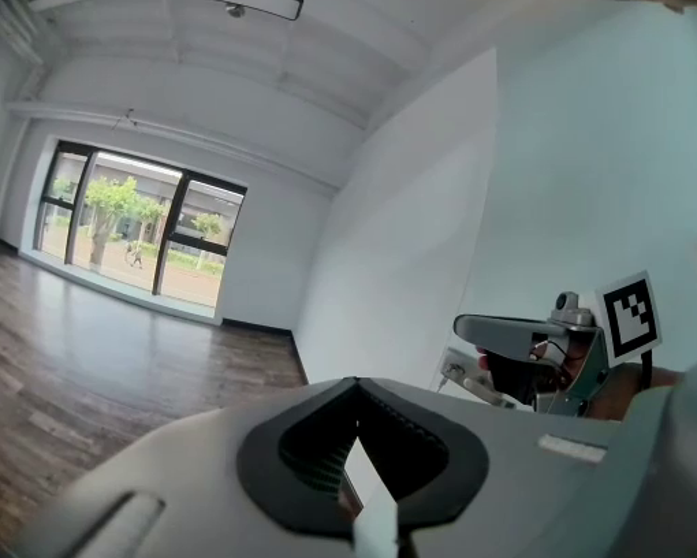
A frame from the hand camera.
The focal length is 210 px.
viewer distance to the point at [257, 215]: 7.6 feet
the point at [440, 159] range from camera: 2.8 feet
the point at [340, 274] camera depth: 5.3 feet
